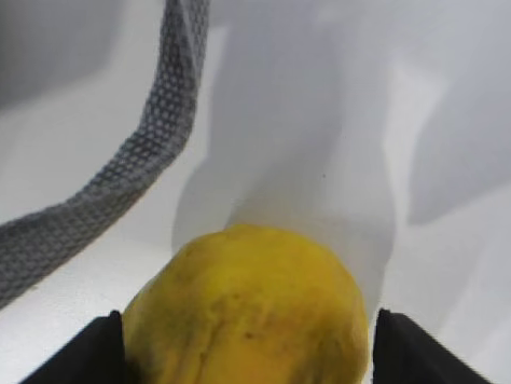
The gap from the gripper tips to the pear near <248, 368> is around 16 millimetres.
